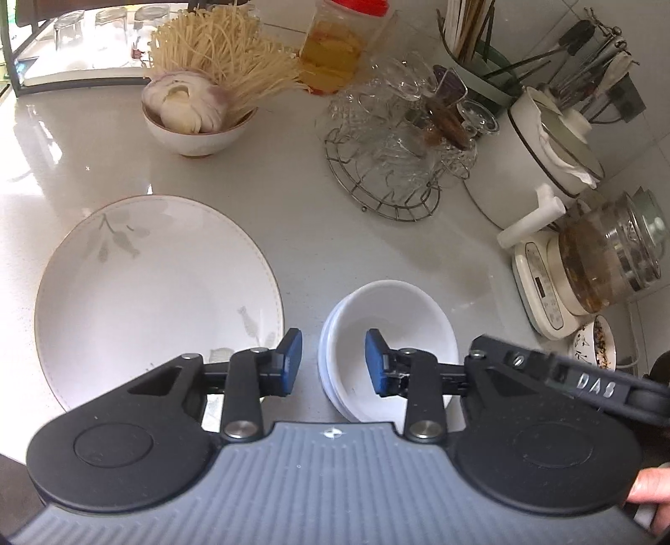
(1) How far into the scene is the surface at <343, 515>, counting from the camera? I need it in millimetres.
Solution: Approximately 38 mm
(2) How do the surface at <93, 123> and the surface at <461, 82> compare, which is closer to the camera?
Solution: The surface at <93, 123>
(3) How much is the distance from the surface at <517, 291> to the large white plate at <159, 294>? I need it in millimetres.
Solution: Approximately 447 mm
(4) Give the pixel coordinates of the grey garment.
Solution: Not in frame
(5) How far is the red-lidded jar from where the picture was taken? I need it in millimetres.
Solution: Approximately 349 mm
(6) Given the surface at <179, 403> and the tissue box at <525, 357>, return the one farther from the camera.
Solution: Not in this picture
